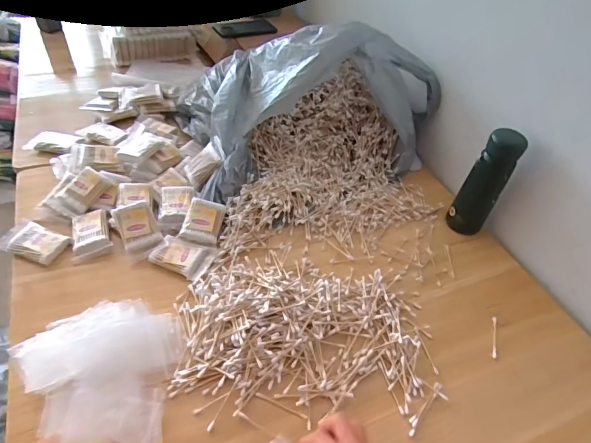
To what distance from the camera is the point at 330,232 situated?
0.668 meters

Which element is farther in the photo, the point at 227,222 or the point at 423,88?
the point at 423,88

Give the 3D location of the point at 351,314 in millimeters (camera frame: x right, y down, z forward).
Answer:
(77, 128, 560)

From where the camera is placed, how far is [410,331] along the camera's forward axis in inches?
21.95

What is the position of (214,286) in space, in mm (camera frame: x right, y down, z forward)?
(-110, 89, 554)

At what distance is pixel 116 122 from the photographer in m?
0.837

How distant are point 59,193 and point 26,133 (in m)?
0.270

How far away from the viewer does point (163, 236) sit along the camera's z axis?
2.043 feet

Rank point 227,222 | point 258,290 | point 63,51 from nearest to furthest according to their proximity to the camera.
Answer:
point 258,290
point 227,222
point 63,51

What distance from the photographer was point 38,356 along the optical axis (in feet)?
1.524

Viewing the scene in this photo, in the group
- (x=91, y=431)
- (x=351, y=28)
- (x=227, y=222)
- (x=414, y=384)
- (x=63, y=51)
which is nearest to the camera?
(x=91, y=431)

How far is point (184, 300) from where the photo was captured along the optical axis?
0.568 meters

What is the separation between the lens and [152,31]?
1.001m

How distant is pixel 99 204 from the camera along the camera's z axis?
2.156ft

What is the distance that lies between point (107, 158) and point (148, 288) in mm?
250

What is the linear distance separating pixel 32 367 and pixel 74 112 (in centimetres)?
65.0

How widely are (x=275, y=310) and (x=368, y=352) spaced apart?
13.3 cm

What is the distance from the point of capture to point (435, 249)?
2.143 feet

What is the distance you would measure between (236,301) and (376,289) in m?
0.202

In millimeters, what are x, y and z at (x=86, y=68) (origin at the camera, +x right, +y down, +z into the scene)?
(-621, -454, 1203)

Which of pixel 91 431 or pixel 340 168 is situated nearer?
pixel 91 431

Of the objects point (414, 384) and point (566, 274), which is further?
point (566, 274)

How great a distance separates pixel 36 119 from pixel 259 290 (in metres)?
0.662
